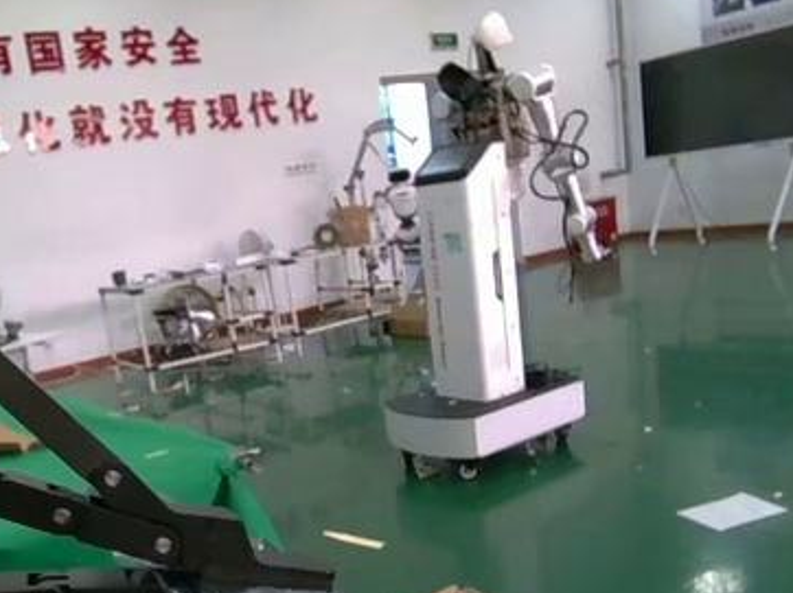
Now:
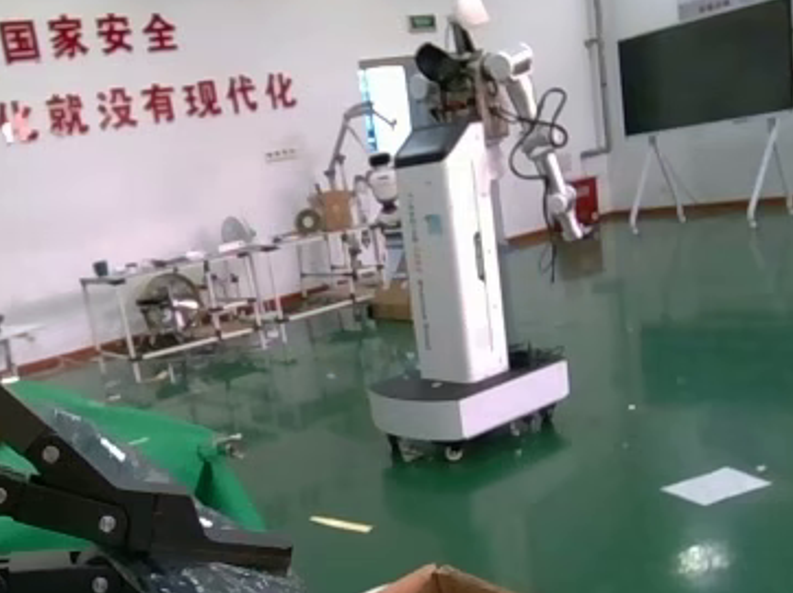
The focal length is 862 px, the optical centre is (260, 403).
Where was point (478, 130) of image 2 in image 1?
[499, 149]
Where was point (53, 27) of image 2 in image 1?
[78, 38]
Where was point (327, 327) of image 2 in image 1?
[343, 341]
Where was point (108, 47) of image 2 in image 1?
[132, 59]
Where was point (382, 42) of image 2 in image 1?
[404, 59]
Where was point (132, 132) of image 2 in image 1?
[153, 143]
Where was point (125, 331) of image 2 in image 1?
[142, 341]
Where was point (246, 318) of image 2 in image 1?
[262, 331]
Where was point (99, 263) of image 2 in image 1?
[118, 273]
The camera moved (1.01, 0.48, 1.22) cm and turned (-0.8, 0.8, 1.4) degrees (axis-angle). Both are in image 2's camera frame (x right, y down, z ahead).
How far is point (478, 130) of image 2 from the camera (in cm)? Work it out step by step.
Same point in image 1: (499, 149)
Lens distortion: small
With the camera's turn undone = (499, 149) rotated by (0.8, -0.8, -1.4) degrees = (481, 131)
Shift in x = 481 - 478 = 3 px, too small to triangulate
Depth by eye ~ 305.7 cm
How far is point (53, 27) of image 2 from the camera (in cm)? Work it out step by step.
Same point in image 1: (78, 38)
Lens distortion: small
With the camera's turn undone = (78, 38) rotated by (0.8, -0.8, -1.4) degrees = (55, 27)
Shift in x = 55 - 53 = 2 px, too small to triangulate
Depth by eye ~ 582.5 cm
